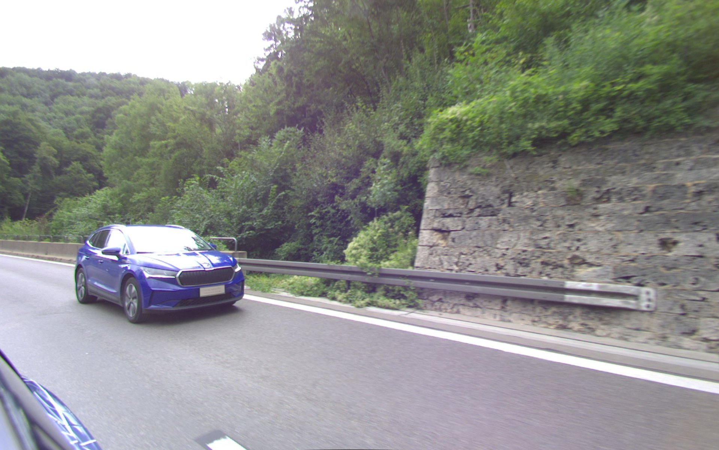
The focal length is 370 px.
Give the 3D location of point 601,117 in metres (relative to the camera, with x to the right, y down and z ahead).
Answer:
(3.94, -1.64, 5.94)

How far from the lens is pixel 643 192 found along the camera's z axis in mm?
5259

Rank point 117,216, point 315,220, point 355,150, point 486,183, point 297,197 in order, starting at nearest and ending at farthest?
point 486,183 → point 355,150 → point 315,220 → point 297,197 → point 117,216

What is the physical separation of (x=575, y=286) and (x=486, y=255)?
1.45 meters

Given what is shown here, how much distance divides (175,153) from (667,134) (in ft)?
98.2

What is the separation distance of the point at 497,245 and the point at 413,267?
183 cm

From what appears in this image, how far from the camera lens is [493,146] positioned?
7.18 meters

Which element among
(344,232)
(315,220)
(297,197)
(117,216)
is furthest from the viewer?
(117,216)

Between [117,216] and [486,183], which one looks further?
[117,216]

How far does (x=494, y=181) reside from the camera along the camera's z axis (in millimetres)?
6875

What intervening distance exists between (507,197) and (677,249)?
2428mm

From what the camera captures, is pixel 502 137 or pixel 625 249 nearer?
pixel 625 249

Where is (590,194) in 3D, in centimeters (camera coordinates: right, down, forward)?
(367, -44, 580)

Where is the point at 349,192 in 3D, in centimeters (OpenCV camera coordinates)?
(-14, -104, 1290)

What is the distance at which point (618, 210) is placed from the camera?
5.41 meters

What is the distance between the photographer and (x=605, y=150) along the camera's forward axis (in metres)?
5.91

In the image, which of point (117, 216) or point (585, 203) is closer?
point (585, 203)

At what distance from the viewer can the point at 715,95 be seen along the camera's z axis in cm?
511

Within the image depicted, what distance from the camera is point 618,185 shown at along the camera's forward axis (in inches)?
220

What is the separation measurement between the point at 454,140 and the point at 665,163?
352 centimetres

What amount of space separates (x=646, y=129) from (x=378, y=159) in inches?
296

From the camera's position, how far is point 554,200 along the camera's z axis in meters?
6.08

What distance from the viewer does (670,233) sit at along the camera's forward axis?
500cm
